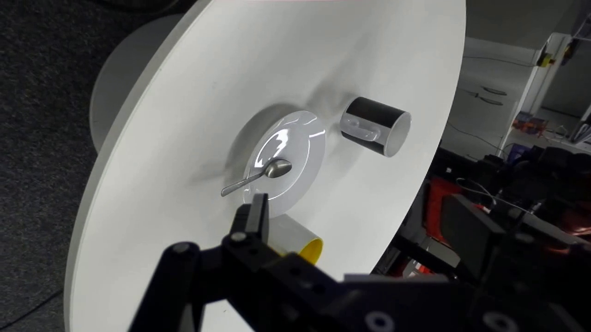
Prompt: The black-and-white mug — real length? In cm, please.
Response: 12.5

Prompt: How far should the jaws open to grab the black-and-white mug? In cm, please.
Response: 8.2

